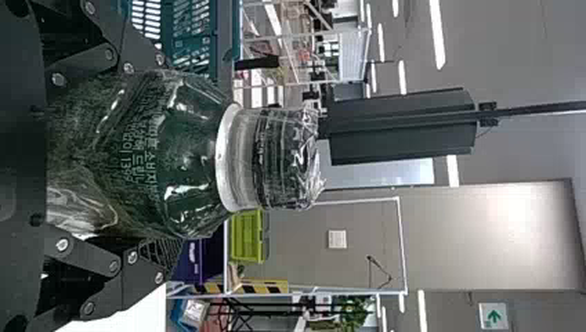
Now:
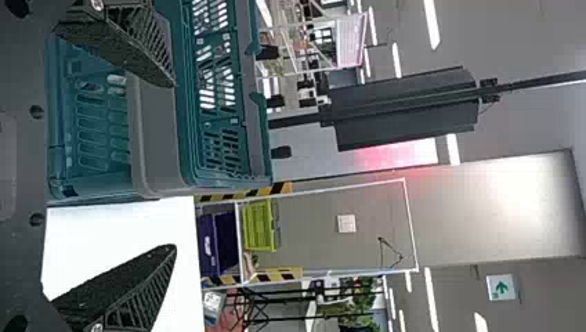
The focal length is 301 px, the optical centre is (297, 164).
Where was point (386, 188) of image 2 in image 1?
[380, 206]
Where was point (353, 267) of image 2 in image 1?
[340, 285]
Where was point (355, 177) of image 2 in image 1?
[350, 192]
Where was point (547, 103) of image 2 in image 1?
[550, 130]
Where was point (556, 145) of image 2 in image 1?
[556, 175]
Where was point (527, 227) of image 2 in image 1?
[523, 256]
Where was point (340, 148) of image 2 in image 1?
[334, 162]
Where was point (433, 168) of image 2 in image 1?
[432, 188]
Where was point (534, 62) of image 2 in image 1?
[538, 89]
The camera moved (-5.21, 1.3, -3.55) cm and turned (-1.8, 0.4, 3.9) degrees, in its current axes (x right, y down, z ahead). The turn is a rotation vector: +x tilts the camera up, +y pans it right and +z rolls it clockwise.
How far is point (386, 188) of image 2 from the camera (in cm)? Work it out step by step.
Match in image 1: (380, 206)
Lens distortion: small
Without the rotation = (380, 206) rotated by (1.8, -0.4, -3.9) degrees = (380, 191)
Disparity in x = 380 - 386 = -6 px, too small to triangulate
Depth ≈ 216.0 cm
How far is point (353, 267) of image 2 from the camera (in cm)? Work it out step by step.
Match in image 1: (340, 285)
Lens distortion: small
Without the rotation = (340, 285) rotated by (1.8, -0.4, -3.9) degrees = (345, 271)
Disparity in x = 345 - 353 = -8 px, too small to triangulate
Depth ≈ 216.3 cm
